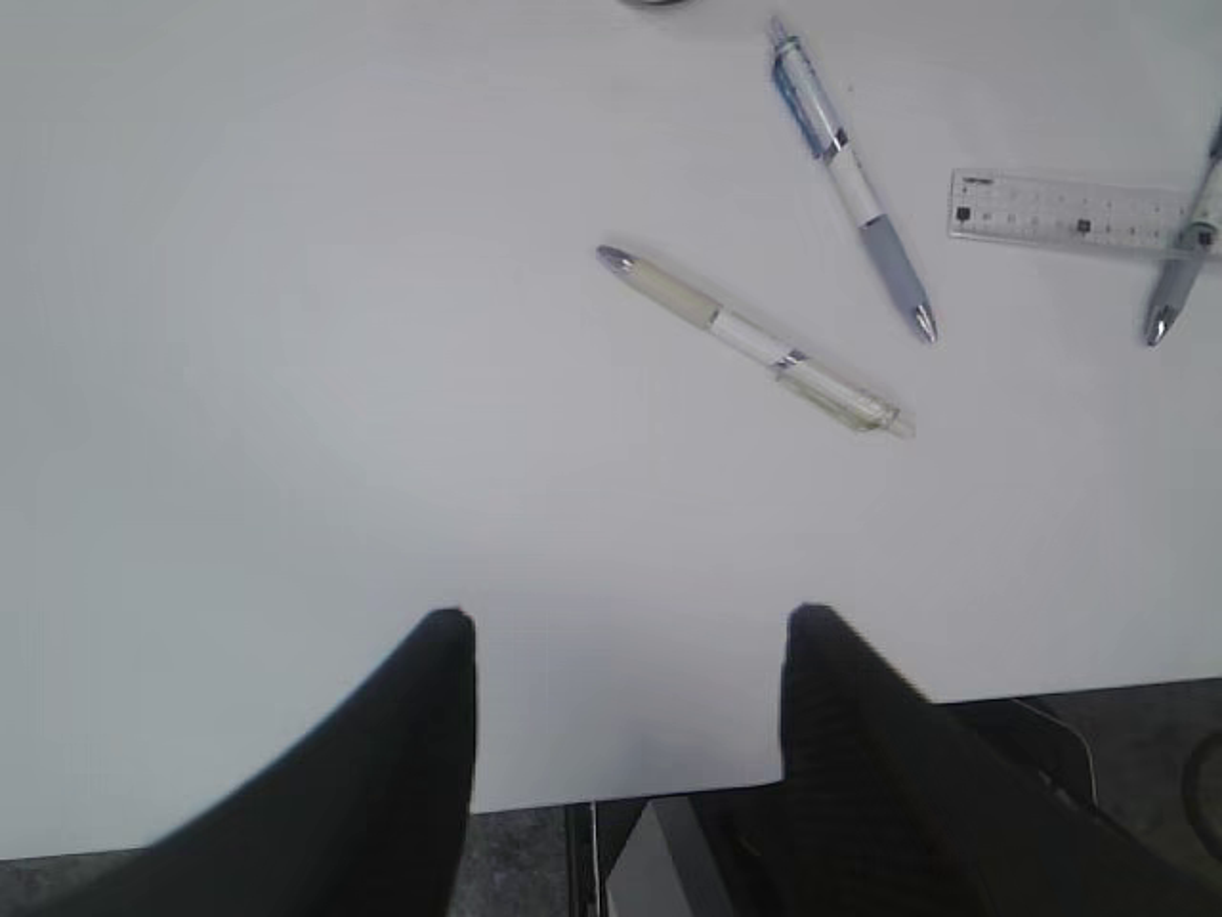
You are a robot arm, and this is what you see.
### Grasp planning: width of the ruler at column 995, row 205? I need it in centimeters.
2.9 cm wide.

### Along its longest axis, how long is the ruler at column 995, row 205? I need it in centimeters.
I make the ruler at column 995, row 205 about 10.2 cm.

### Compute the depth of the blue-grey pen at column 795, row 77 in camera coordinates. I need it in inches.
Roughly 15.2 in.

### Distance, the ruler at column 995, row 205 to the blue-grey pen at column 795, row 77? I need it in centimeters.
Roughly 10.0 cm.

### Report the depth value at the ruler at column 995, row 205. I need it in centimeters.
39.8 cm.

